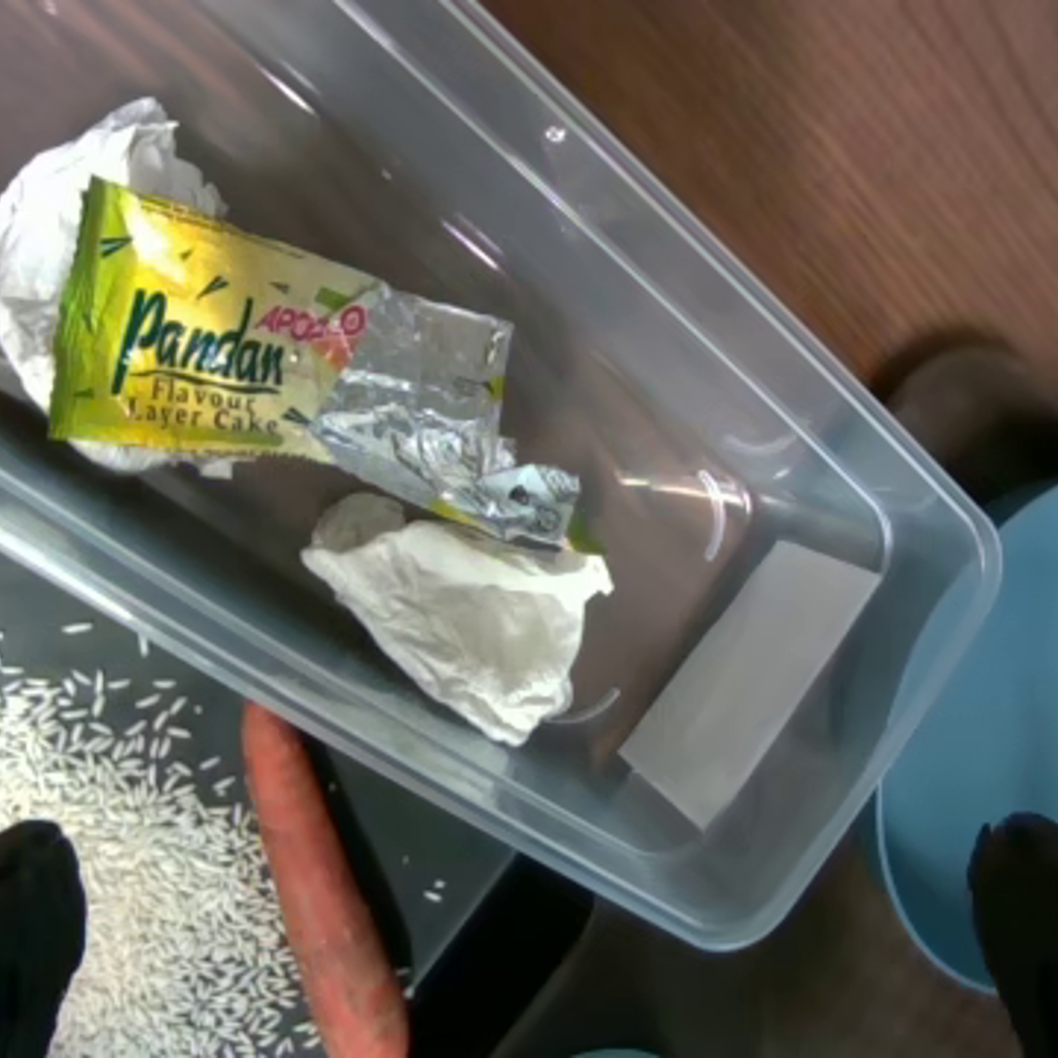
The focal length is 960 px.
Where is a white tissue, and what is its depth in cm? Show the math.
Pixel: (465, 601)
Edges: (303, 554), (572, 658)
Span in pixels = √((572 - 303)² + (658 - 554)²) = 288 px
Physical span ≈ 8.1 cm
Distance = focal length × physical span / span in pixels = 960 × 8.1 / 288 = 27.0 cm
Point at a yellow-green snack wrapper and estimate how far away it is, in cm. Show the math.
Pixel: (210, 324)
Edges: (64, 306), (342, 368)
Span in pixels = √((342 - 64)² + (368 - 306)²) = 285 px
Physical span ≈ 6.6 cm
Distance = focal length × physical span / span in pixels = 960 × 6.6 / 285 = 22.2 cm
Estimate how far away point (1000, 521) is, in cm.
31.5
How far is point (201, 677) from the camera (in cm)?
27.6
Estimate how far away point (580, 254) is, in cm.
26.9
